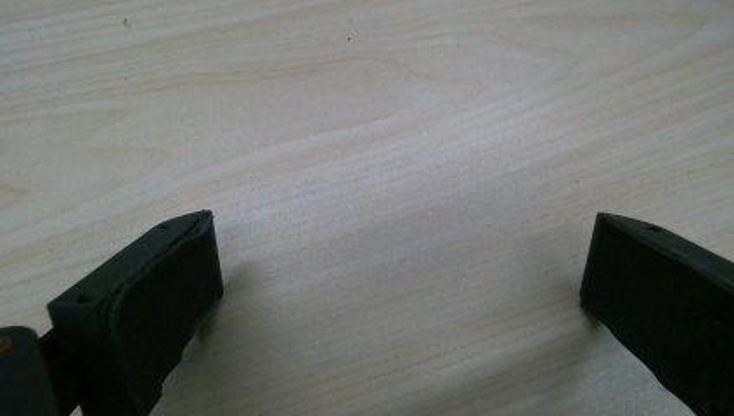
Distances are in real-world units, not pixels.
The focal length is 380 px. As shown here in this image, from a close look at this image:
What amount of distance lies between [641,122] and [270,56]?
0.127m

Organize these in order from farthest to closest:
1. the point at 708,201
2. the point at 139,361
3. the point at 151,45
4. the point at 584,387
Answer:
the point at 151,45 → the point at 708,201 → the point at 584,387 → the point at 139,361

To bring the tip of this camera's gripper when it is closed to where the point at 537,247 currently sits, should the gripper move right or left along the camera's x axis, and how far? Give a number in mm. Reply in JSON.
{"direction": "right", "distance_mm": 37}

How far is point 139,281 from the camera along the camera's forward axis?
6.0 centimetres

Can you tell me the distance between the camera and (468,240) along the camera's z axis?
0.340 ft

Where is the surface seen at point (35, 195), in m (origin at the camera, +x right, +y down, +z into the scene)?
(-0.099, -0.004, 0.111)

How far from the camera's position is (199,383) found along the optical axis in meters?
0.089

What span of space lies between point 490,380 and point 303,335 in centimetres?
4.6

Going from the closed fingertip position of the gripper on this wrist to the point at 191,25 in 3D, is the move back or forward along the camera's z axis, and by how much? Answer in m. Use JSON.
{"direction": "forward", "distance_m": 0.029}

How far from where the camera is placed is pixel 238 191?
11.1 centimetres

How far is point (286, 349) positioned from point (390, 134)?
7.0cm

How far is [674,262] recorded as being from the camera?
64 mm

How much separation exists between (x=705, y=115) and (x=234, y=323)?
0.519 feet

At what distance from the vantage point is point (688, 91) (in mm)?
126

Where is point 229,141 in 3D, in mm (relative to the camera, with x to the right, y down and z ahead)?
(-44, -21, 119)

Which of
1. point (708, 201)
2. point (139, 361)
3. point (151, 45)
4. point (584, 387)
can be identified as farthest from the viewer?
point (151, 45)

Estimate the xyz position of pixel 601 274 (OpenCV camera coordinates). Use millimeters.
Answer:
(50, 14, 80)

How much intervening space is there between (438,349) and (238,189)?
71mm

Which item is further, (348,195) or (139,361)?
(348,195)

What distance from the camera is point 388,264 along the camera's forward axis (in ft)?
0.331

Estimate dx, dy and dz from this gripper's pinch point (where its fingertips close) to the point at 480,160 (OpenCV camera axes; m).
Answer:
(0.025, -0.022, 0.001)

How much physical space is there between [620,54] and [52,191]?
0.632 feet

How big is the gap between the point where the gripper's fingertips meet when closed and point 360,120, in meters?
0.038

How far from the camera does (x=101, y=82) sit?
13.0cm

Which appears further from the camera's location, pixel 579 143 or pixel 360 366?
pixel 579 143

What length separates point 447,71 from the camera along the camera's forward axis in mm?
130
